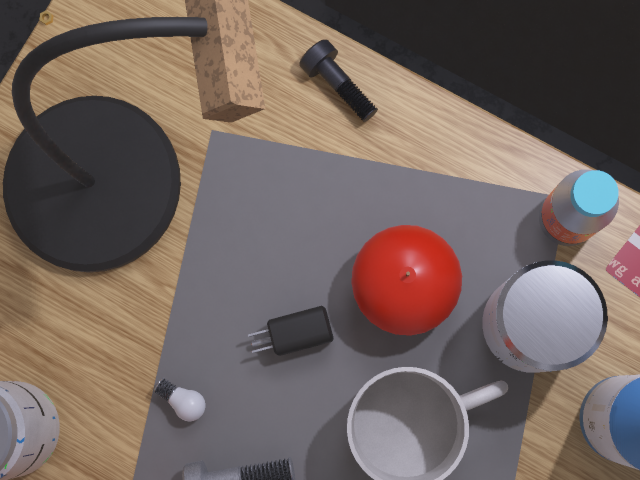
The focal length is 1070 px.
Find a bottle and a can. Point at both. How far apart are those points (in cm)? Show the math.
Bottle: at (579, 207), depth ≈ 72.4 cm
Can: at (545, 318), depth ≈ 71.3 cm
Offset in the image plane ≈ 7.8 cm
Depth offset = 72.4 - 71.3 = 1.1 cm
Straight-line distance = √(offset in the image plane² + depth offset²) = √(7.8² + 1.1²) = 7.9 cm
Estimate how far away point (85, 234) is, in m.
0.835
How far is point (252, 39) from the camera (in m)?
0.556
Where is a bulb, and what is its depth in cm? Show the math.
Position in the image: (181, 400)
Edge pixels: (155, 388), (203, 412)
Size in pixels = √((203 - 155)² + (412 - 388)²) = 54 px
True size ≈ 4.2 cm
Distance = focal length · true size / size in pixels = 1070 · 4.2 / 54 = 83.2 cm
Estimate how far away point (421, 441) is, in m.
0.811
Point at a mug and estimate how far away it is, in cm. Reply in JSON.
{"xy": [412, 424], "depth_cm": 81.3}
